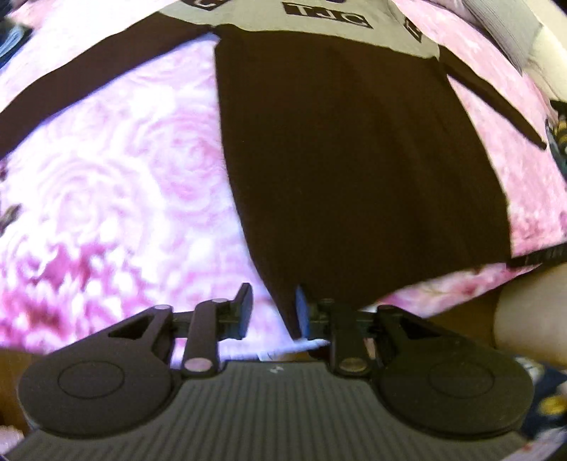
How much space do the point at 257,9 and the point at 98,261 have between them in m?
0.370

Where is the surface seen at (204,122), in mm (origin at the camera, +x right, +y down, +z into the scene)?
(-62, -91, 207)

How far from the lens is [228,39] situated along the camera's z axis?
246mm

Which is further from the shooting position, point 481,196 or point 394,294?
point 481,196

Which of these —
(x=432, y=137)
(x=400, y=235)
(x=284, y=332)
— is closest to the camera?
(x=284, y=332)

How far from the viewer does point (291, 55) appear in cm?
25.0

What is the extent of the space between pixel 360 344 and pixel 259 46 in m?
0.303

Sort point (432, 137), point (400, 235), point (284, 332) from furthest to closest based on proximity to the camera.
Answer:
point (432, 137), point (400, 235), point (284, 332)

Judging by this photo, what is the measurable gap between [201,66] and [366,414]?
0.966ft

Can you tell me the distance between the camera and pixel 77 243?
6.46 inches

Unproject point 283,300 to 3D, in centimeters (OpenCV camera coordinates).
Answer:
(0.5, 4.9, 17.8)

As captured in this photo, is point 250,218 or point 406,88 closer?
point 250,218

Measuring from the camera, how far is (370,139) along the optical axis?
23.2 centimetres

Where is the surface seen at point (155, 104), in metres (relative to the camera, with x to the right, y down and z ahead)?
(-0.113, -0.115, 0.205)

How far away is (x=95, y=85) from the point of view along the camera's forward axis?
0.674ft

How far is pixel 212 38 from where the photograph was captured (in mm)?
247

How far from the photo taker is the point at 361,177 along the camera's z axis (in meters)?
0.218

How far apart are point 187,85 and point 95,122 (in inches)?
3.84

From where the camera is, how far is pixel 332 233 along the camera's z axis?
0.199 meters

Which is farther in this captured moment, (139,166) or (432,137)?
(432,137)

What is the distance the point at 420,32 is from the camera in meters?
0.353

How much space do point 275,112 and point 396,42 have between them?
0.924 ft

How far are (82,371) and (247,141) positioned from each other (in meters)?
0.199
